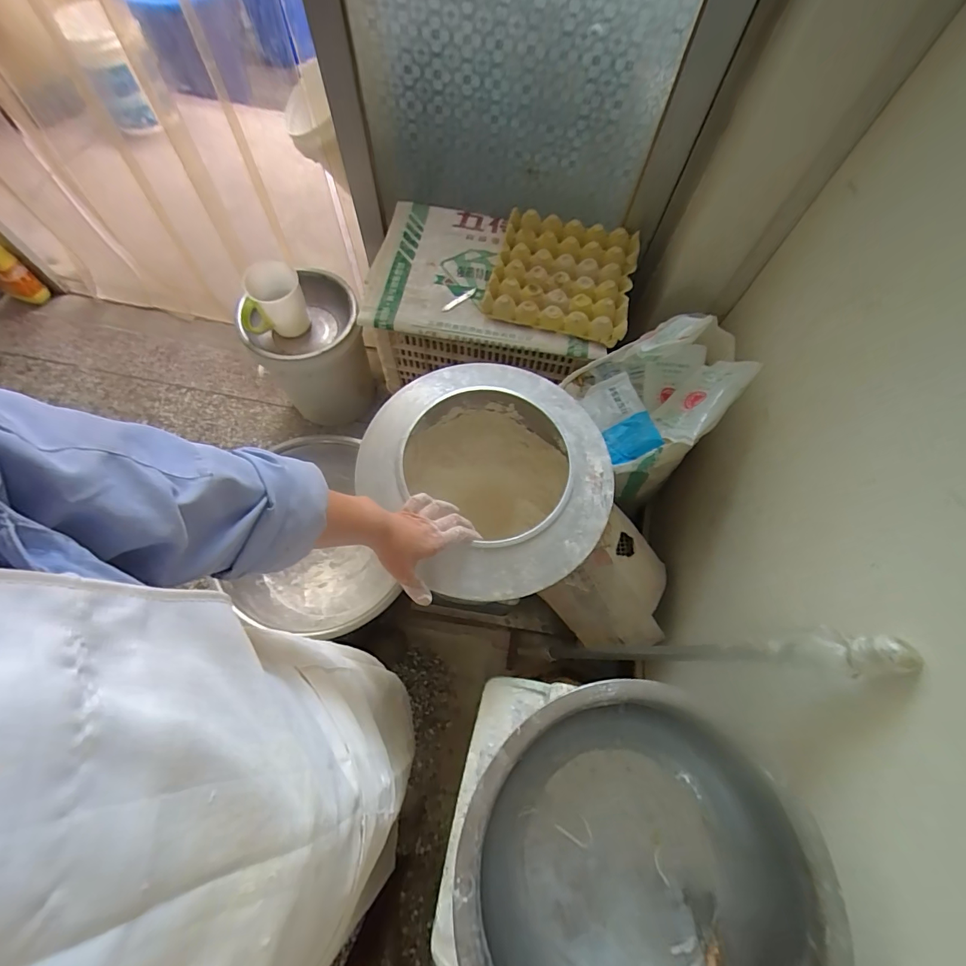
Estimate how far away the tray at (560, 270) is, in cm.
93.5
